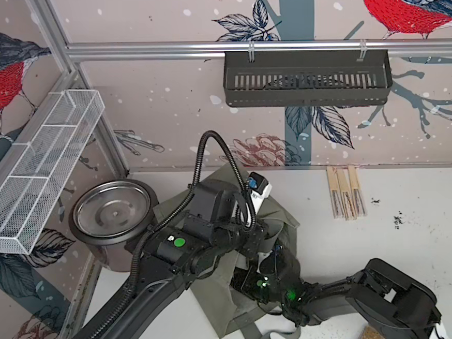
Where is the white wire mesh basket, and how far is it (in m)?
(51, 150), 0.845 m
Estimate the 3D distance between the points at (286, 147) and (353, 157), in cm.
22.7
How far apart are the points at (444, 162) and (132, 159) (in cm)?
105.0
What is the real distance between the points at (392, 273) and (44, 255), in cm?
79.8
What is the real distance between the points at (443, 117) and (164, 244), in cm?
94.3
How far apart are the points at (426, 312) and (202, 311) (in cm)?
53.5
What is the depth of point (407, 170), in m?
1.258
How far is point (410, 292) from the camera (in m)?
0.603
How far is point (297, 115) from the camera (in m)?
1.135
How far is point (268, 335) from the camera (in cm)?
88.2
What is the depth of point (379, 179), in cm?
121.6
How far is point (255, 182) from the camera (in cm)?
66.2
